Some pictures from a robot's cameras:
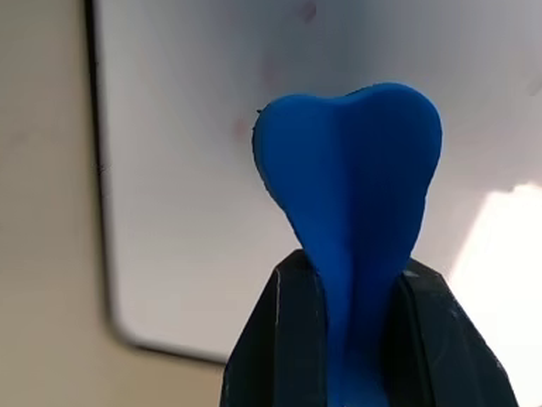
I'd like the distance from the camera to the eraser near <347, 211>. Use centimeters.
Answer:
10.3cm.
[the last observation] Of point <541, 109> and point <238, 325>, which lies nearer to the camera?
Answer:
Point <541, 109>.
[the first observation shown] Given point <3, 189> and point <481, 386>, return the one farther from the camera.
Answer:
Point <3, 189>.
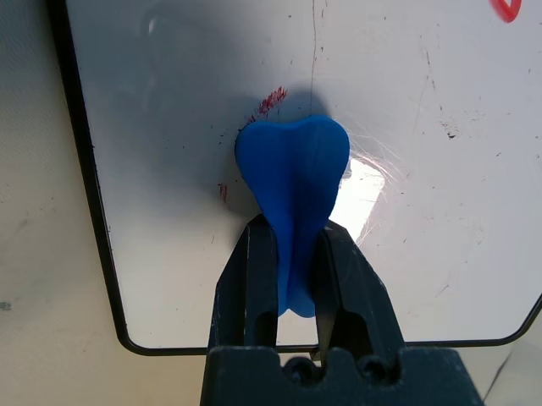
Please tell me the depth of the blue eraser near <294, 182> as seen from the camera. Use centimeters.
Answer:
10.4cm.
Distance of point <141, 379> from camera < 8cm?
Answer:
No.
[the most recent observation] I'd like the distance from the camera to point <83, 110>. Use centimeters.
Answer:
10.7cm.
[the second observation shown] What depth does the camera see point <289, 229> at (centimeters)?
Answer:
10.9cm.
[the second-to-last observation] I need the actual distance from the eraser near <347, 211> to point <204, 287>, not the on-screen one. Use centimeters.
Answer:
10.1cm.
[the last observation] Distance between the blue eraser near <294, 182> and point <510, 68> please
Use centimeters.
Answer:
8.7cm.
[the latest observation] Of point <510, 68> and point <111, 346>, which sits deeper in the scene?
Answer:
Point <111, 346>.
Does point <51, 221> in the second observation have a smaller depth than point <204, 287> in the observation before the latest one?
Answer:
Yes.
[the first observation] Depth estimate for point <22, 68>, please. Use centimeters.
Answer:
16.5cm.
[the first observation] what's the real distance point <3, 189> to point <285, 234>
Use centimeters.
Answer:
8.7cm.
